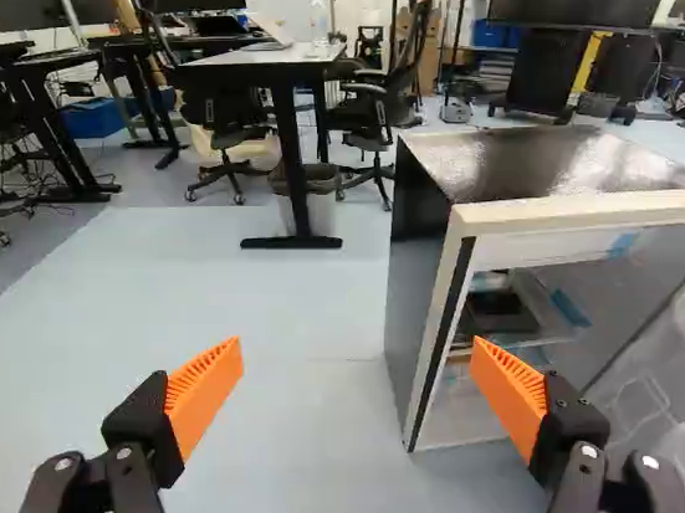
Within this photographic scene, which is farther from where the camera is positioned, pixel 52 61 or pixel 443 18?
pixel 443 18

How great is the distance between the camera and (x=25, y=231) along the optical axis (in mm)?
2100

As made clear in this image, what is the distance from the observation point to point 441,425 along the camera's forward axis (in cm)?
86.8

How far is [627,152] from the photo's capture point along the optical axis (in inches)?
20.50

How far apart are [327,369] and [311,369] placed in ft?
0.198

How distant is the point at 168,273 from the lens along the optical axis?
160.8cm

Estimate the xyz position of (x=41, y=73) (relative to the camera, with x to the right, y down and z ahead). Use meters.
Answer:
(-1.684, -1.021, 1.756)

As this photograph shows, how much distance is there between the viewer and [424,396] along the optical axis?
645 mm

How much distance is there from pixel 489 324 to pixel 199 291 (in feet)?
4.273

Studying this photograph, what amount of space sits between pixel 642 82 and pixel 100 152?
20.997 feet

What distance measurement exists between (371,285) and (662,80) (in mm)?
6160

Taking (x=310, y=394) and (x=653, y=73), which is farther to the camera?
(x=653, y=73)

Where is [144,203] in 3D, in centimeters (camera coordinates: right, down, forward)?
(-146.5, -39.1, 231.0)

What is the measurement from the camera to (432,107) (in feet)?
14.548

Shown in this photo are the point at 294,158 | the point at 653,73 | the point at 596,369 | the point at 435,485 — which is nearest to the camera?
the point at 596,369

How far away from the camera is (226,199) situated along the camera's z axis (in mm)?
2275

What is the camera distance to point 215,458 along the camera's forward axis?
869 millimetres

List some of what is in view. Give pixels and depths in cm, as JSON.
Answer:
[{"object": "fridge", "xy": [543, 167], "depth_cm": 48.4}]
